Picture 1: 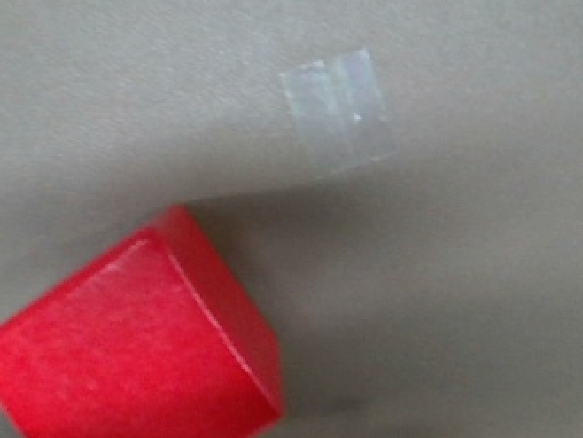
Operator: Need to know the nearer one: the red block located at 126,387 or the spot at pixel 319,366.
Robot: The red block located at 126,387 is in front.
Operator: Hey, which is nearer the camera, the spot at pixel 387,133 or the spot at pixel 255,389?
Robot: The spot at pixel 255,389, by the look of it.
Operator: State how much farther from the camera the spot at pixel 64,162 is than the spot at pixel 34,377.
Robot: That's about 1.7 inches.
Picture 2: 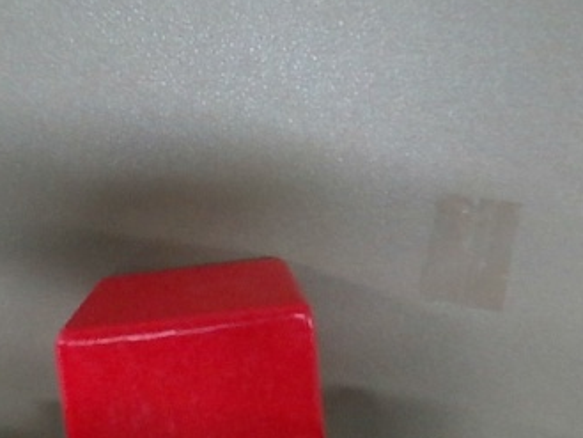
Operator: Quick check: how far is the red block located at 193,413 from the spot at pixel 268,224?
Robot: It comes to 2.4 inches.
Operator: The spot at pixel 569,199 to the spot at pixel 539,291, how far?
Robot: Around 1.0 inches.
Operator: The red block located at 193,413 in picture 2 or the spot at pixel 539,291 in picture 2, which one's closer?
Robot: The red block located at 193,413 in picture 2 is closest.
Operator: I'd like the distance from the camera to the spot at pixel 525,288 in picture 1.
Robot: It's roughly 7.6 inches from the lens.
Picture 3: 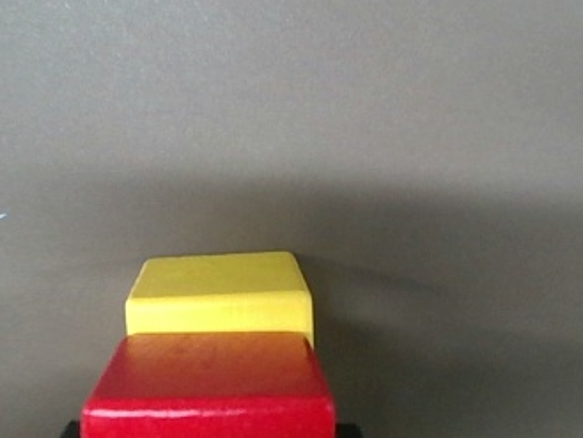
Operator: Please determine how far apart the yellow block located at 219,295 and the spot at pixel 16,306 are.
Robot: It comes to 3.3 inches.
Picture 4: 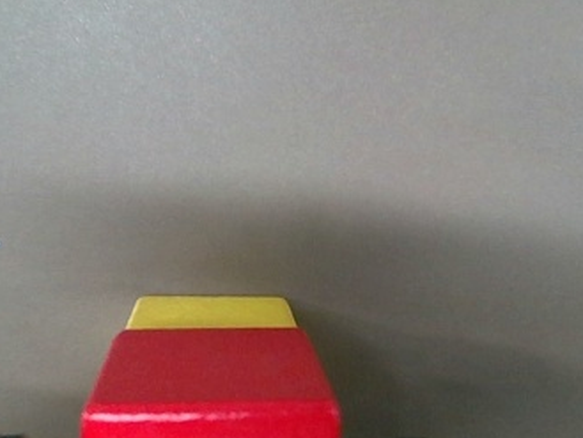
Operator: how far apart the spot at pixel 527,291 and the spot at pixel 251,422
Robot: Somewhere around 5.4 inches.
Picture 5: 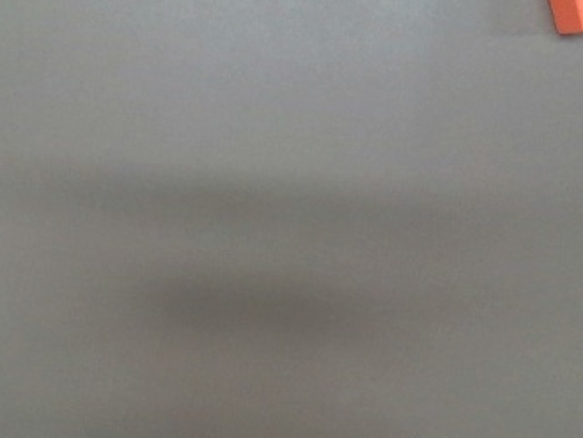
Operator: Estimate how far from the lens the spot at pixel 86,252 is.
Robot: 22.2 inches.
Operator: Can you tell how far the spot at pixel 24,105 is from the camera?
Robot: It's about 21.1 inches away.
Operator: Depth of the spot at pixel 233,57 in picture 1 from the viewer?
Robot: Roughly 7.1 inches from the viewpoint.
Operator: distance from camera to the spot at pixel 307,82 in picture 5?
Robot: I'd say 21.1 inches.
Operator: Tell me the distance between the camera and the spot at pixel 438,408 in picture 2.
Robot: Roughly 7.5 inches.
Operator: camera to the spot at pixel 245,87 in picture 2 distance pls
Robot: The depth is 6.8 inches.
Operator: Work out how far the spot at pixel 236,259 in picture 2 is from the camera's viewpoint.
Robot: I'd say 7.0 inches.
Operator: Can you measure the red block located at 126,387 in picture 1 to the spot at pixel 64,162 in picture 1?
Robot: About 2.8 inches, straight-line.
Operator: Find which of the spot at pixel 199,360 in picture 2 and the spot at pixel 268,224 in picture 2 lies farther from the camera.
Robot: The spot at pixel 268,224 in picture 2 is more distant.
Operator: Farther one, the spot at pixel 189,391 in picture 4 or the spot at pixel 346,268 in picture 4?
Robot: The spot at pixel 346,268 in picture 4, it's more distant.
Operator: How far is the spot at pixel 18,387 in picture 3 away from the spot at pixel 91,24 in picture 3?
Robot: Estimated: 4.9 inches.
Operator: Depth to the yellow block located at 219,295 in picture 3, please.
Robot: Roughly 7.2 inches.
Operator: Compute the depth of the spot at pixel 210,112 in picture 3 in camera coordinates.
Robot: The spot at pixel 210,112 in picture 3 sits about 8.7 inches away.
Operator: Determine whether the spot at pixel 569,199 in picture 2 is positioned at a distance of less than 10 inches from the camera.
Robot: yes
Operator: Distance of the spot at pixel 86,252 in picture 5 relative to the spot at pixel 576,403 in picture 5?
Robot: My estimate is 17.1 inches.
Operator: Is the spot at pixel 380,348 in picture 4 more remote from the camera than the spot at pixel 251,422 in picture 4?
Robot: yes
